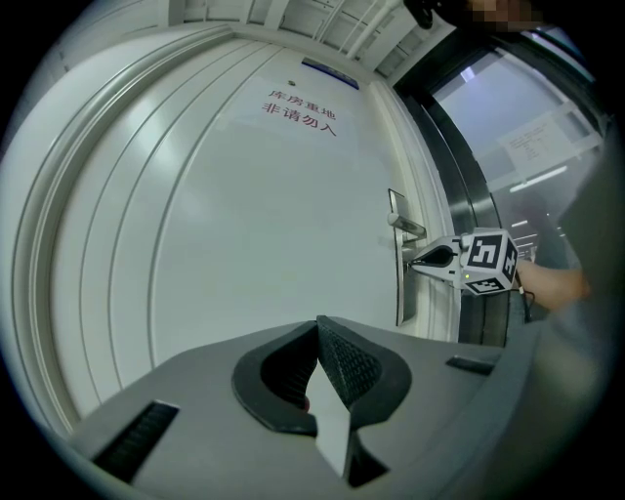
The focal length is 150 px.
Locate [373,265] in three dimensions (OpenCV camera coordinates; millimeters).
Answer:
(115, 33, 277)

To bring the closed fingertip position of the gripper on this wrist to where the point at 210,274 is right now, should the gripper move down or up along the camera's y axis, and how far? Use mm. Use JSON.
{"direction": "up", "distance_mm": 19}

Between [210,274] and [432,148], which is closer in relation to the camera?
[210,274]

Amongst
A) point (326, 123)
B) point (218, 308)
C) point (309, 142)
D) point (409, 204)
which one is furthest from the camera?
point (409, 204)

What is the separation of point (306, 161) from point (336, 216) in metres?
0.122

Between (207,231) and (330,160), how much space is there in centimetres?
26.8

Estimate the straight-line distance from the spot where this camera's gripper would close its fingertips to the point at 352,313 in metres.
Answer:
0.151

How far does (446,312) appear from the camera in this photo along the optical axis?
0.968 feet

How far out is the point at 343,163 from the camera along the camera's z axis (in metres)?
0.299

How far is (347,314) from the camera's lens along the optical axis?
0.233m

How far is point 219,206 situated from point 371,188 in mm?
312

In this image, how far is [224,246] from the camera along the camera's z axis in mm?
178

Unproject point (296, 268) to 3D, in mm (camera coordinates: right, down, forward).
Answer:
(-28, 29, 214)

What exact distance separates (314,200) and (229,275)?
0.180 m

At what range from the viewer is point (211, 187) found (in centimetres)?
18.2

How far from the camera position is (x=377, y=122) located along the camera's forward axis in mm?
434

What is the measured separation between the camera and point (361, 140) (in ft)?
1.163

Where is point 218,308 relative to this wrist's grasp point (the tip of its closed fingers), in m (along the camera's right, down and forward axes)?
(-0.132, 0.023, 0.051)

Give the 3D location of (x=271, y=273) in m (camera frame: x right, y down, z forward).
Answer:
(-0.060, 0.036, 0.198)

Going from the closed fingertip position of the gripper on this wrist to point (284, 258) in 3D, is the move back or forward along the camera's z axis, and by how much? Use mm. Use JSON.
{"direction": "forward", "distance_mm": 99}

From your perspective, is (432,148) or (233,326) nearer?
(233,326)

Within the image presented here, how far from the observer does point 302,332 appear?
87 millimetres

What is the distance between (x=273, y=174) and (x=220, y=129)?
14.5 cm

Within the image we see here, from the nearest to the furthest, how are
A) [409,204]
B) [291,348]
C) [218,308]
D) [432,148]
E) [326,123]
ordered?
1. [291,348]
2. [218,308]
3. [326,123]
4. [409,204]
5. [432,148]

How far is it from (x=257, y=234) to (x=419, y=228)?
0.297m

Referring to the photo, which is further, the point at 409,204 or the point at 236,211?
the point at 409,204

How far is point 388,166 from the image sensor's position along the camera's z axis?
0.377 m
